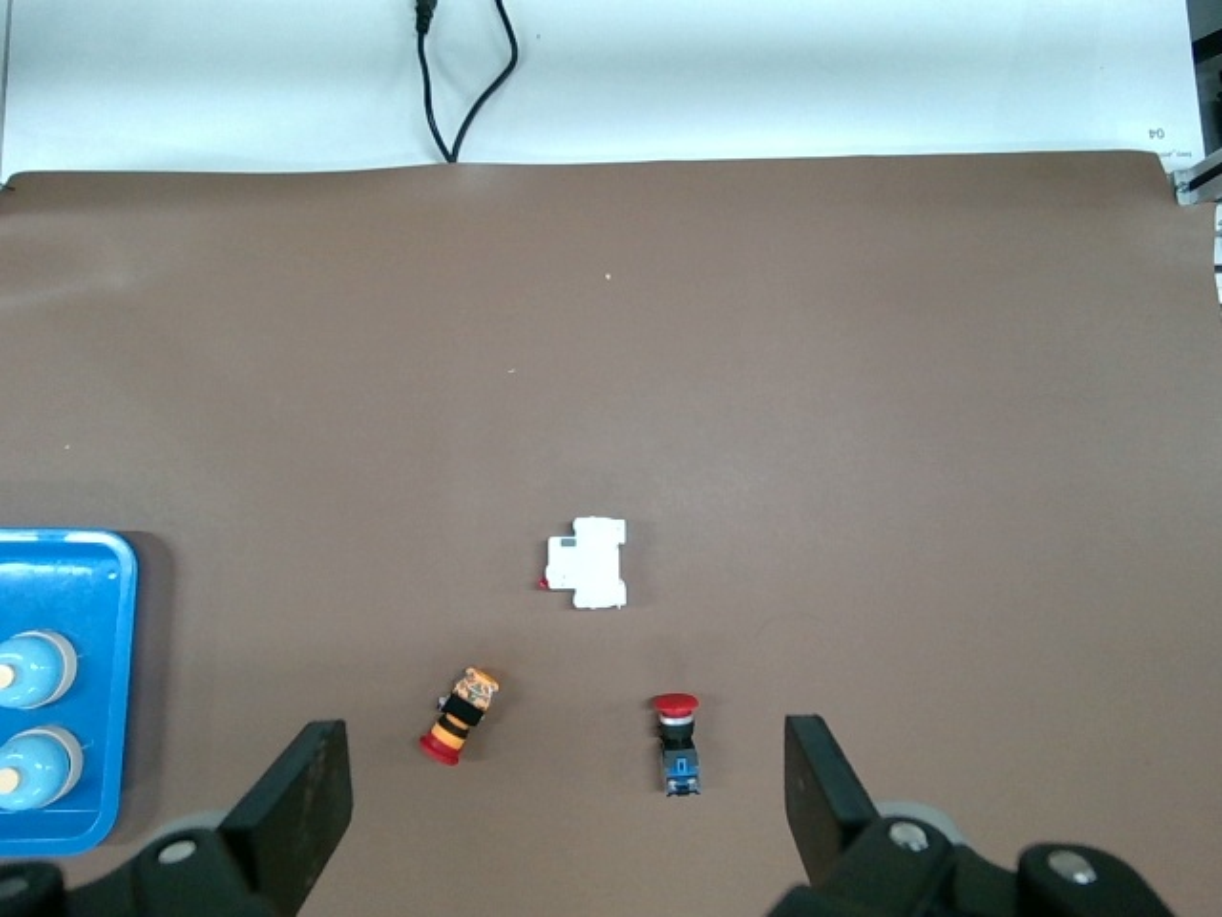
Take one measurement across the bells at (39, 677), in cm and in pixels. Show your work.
True span ≈ 6.2 cm
Opposite edges: (39, 631), (39, 707)
Apparent span = 707 - 631 = 76 px
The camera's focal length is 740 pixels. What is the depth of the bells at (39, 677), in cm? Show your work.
Depth = focal length · true span / apparent span = 740 · 6.2 / 76 = 60.4 cm
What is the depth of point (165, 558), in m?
0.65
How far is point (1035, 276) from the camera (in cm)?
71.3
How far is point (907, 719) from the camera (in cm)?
66.3
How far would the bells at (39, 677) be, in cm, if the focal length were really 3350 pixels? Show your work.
Depth = focal length · true span / apparent span = 3350 · 6.2 / 76 = 273.3 cm
